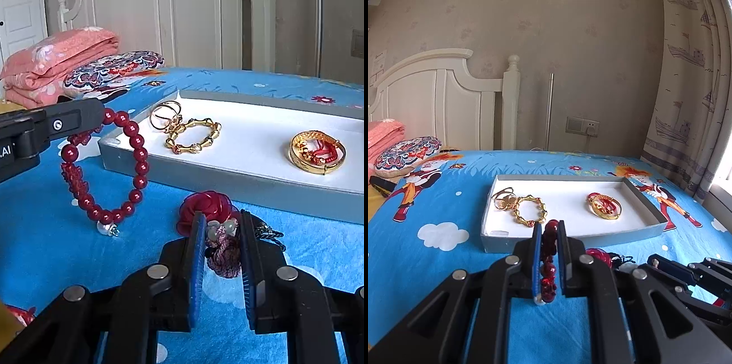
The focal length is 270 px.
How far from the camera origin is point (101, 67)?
82.2 centimetres

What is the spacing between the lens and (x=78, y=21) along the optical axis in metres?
1.417

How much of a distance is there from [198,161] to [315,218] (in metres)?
0.130

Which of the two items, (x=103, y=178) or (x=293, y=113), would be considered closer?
(x=103, y=178)

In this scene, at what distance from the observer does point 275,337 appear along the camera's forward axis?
0.125m

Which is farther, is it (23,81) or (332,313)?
(23,81)

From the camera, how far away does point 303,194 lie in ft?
0.599

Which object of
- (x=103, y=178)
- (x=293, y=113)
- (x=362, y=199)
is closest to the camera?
(x=362, y=199)

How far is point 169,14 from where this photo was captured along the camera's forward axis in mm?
975

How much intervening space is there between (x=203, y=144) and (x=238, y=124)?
0.068m

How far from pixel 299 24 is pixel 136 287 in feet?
3.038

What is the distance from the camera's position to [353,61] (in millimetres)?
659

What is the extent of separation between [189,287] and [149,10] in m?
1.247

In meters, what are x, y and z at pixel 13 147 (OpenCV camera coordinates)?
(-0.063, -0.011, 0.086)

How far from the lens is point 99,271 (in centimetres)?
17.9

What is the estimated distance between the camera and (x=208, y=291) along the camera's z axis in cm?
15.9

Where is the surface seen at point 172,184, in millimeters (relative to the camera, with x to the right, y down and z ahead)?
(-9, 2, 245)

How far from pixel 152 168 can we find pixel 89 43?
1173 mm

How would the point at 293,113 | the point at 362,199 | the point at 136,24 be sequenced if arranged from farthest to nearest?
the point at 136,24 → the point at 293,113 → the point at 362,199

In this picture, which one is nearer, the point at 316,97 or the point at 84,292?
the point at 84,292

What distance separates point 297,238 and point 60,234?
18.9cm

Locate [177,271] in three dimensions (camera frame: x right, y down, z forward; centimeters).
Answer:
(-0.2, 2.8, 8.1)

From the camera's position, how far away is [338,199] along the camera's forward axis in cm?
17.0
